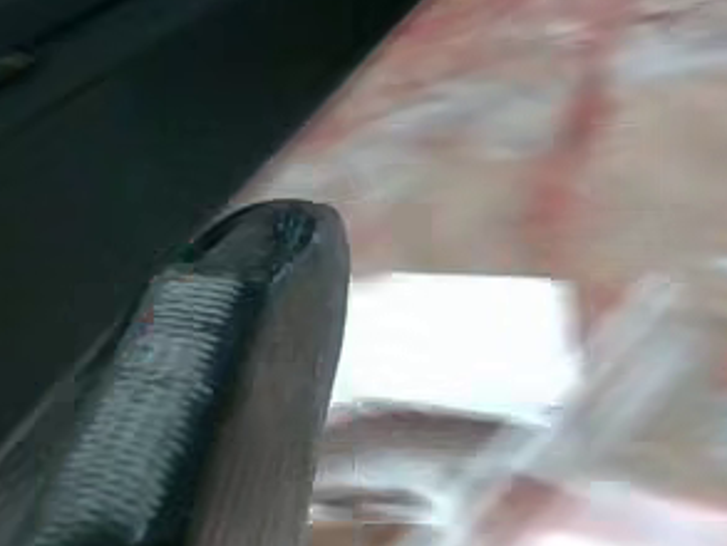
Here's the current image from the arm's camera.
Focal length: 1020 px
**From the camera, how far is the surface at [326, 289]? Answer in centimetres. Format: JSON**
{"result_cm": 9.5}

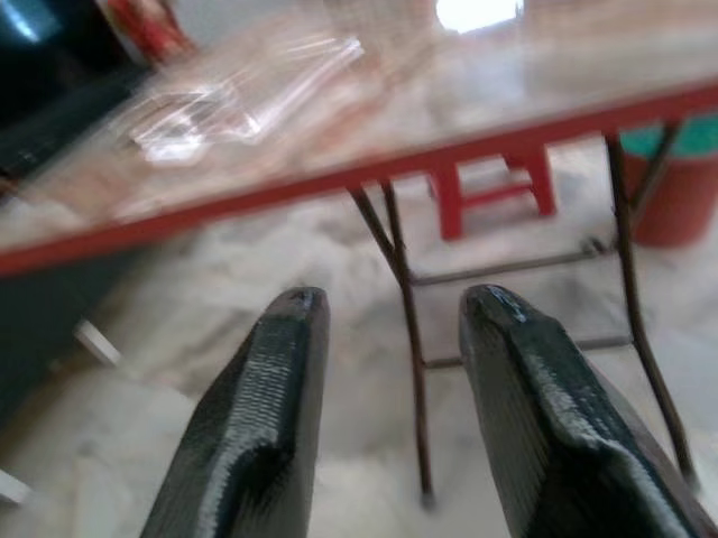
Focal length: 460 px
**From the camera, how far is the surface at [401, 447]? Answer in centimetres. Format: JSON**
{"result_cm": 89.5}

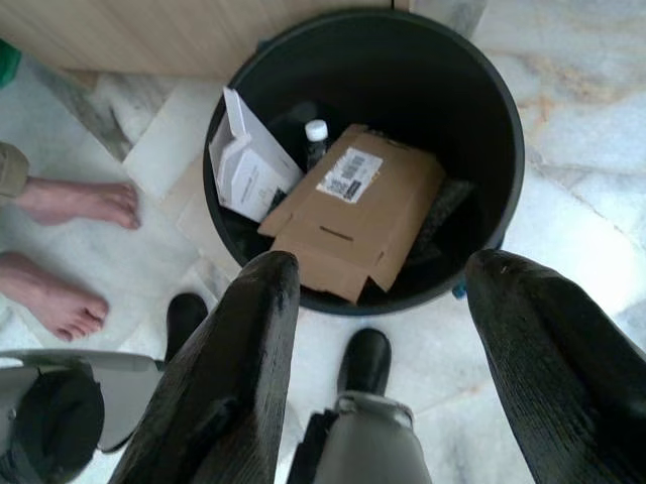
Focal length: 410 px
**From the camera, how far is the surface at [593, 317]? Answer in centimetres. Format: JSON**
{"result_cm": 6.6}

